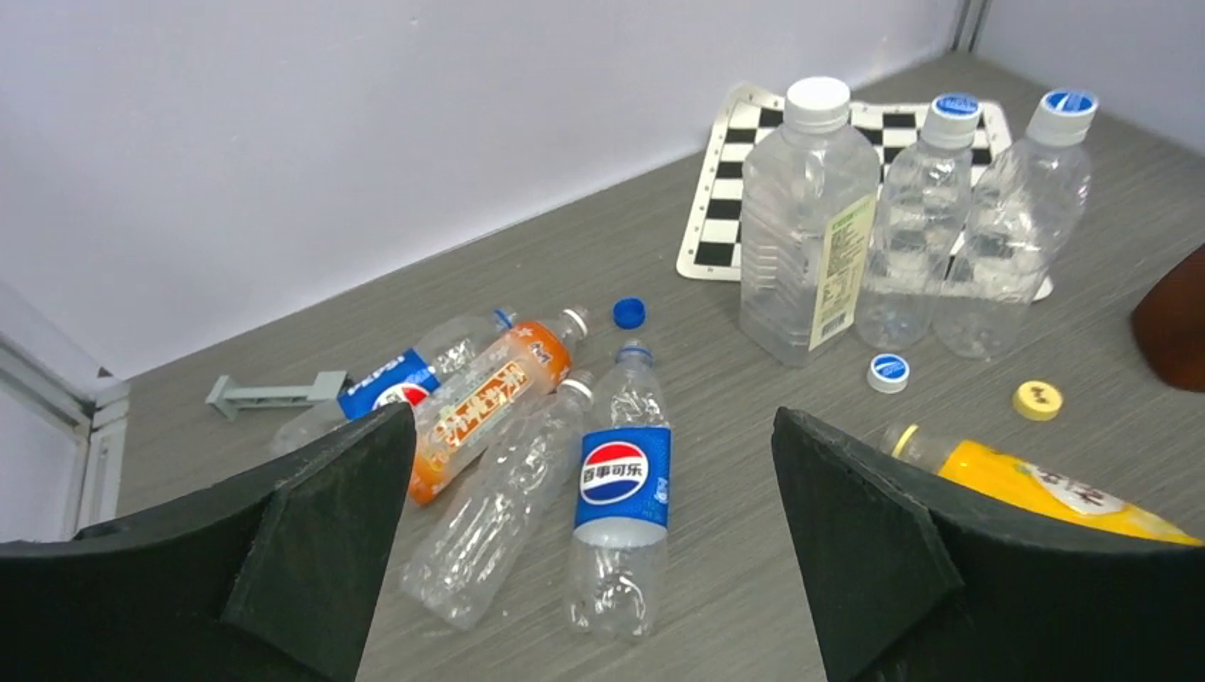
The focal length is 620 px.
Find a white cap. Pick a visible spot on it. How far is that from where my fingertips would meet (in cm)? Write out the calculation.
Where the fingertips would meet: pixel (589, 418), depth ≈ 14.9 cm
White cap: pixel (817, 95), depth ≈ 38.3 cm
Ahead = object depth − fingertip depth = 38.3 − 14.9 = 23.4 cm
Right of the fingertips ≈ 13.8 cm
Down from the fingertips ≈ -17.3 cm
Total distance = √(ahead² + right² + down²) = √(23.4² + 13.8² + (-17.3)²) = 32.2 cm
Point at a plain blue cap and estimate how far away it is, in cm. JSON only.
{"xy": [630, 306], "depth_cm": 58.7}
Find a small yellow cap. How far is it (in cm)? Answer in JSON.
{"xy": [1035, 398], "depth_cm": 46.2}
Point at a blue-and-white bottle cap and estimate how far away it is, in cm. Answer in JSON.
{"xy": [888, 370], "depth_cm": 49.5}
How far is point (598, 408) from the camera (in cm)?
48.2
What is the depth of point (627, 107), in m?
0.71
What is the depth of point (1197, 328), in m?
0.44
